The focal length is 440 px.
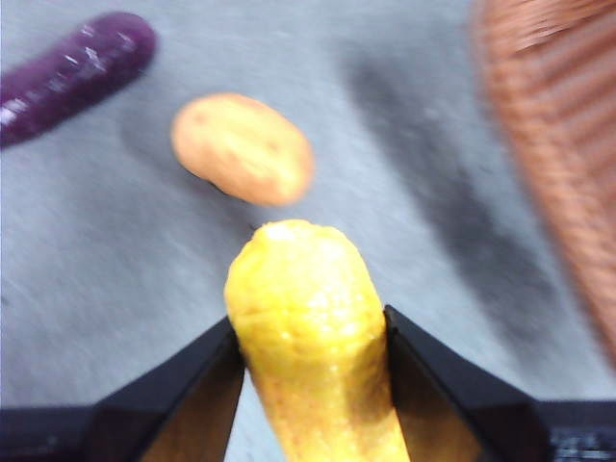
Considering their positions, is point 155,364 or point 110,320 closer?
point 155,364

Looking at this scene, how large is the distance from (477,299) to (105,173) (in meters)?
0.286

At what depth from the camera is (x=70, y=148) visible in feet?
0.933

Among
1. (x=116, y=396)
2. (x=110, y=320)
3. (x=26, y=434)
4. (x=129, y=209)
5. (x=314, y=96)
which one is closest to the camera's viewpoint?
(x=26, y=434)

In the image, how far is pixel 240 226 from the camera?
0.991 feet

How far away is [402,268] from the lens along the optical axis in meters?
0.333

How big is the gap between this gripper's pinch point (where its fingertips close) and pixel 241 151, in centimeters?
15.6

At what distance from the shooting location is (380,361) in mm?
132

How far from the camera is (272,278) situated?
12.0 cm

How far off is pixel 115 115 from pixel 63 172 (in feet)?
0.174

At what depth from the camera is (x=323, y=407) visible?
12.4 cm

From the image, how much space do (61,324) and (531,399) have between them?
24.6 centimetres

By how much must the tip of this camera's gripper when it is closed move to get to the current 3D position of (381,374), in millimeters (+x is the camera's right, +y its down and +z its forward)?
(20, 17, 0)

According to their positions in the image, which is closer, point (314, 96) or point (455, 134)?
point (314, 96)

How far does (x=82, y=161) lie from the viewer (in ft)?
0.931

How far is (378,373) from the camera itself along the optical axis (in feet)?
0.429

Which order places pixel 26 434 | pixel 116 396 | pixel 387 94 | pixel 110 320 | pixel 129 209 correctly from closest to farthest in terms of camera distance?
pixel 26 434 → pixel 116 396 → pixel 110 320 → pixel 129 209 → pixel 387 94

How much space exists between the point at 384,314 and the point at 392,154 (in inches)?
9.49

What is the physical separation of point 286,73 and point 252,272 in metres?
0.274

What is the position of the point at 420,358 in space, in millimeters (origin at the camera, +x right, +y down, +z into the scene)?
(29, 35, 122)

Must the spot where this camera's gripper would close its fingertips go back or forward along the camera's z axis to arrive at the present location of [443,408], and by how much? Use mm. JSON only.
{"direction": "back", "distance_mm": 26}

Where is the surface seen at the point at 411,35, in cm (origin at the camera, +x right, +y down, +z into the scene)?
(9.1, -18.7, 41.7)

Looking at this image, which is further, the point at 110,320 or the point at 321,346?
the point at 110,320

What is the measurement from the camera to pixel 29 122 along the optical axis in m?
0.259

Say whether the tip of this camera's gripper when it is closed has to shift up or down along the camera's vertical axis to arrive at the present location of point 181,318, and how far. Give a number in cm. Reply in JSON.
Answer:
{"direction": "down", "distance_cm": 2.6}

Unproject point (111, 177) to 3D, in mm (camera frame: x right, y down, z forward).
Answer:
(-133, -35, 286)

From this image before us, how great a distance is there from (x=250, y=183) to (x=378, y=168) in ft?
0.415
